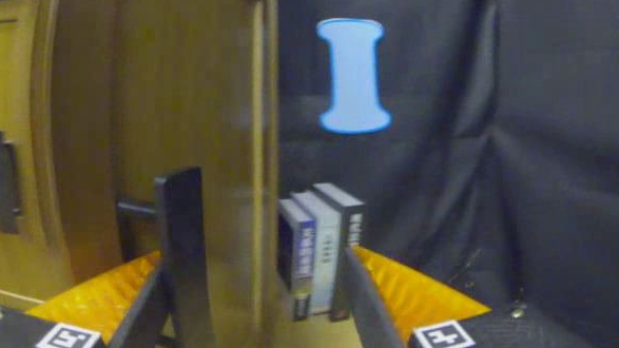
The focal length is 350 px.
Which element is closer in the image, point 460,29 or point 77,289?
point 77,289

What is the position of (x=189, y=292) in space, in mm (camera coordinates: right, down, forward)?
(-53, 66, 144)

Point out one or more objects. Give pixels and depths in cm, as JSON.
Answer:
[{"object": "books", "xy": [322, 244], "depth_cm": 53.9}]

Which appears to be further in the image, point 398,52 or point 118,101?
point 398,52

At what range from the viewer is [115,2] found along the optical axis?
0.124 metres

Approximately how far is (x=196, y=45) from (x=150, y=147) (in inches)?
3.62

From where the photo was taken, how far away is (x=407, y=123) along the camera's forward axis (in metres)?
0.808

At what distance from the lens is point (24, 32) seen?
25.0 centimetres

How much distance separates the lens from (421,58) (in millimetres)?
772

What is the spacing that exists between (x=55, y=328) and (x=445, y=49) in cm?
92.6

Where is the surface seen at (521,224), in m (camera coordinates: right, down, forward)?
(0.603, 0.190, 0.815)

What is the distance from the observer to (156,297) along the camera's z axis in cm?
11.5

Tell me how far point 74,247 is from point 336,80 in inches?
27.13

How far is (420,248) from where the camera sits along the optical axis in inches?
36.59

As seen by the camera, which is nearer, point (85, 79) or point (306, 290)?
point (85, 79)

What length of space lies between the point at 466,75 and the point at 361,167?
0.423 metres

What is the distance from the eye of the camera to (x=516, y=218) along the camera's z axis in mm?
832

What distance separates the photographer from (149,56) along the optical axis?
0.160m
